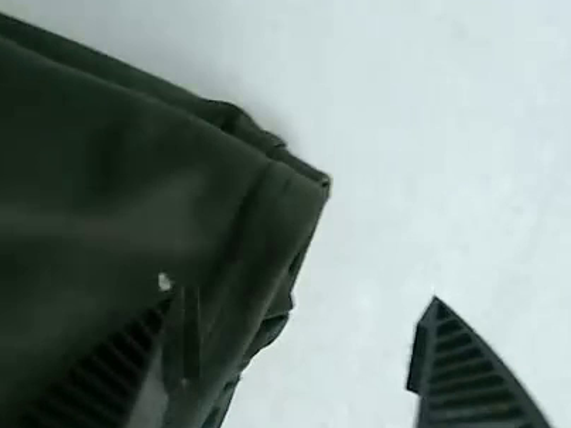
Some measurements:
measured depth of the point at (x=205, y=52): 20 cm.
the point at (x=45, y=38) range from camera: 18 cm.
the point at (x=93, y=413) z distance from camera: 9 cm.
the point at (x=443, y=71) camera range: 21 cm.
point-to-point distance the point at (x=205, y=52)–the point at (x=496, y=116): 10 cm.
